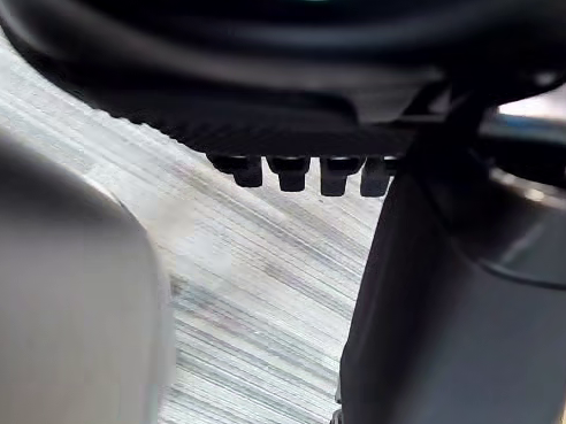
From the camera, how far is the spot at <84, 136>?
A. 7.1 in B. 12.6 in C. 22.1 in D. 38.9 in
C.
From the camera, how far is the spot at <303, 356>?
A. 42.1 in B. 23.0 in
B.
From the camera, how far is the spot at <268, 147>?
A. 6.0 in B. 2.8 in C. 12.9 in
B.
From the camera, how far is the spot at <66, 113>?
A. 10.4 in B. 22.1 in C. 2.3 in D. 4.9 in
B.
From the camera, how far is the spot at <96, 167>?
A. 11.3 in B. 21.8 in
B.
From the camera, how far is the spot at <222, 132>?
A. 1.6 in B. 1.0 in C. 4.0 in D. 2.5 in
D.
